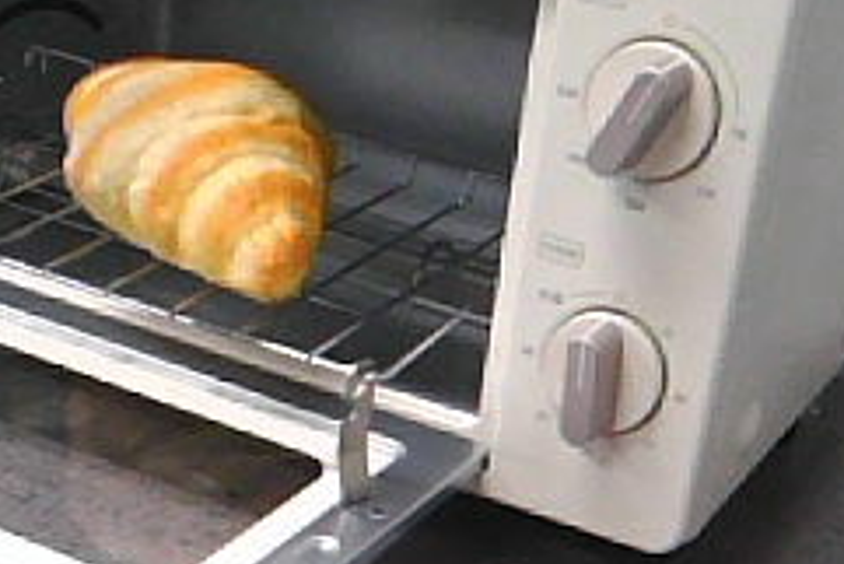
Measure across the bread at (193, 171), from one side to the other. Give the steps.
Real size: about 6.8 cm
Edges: (157, 257), (240, 64)
Size in the image = sqrt((240 - 157)^2 + (257 - 64)^2) = 210 px
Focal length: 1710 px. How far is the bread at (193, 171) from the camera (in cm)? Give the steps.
Distance = focal length * real size / size in the image = 1710 * 6.8 / 210 = 55.4 cm
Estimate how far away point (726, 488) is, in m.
0.52
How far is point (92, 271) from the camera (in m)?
0.58
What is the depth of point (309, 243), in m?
0.51
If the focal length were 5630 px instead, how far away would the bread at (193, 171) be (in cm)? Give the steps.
Distance = focal length * real size / size in the image = 5630 * 6.8 / 210 = 182.3 cm
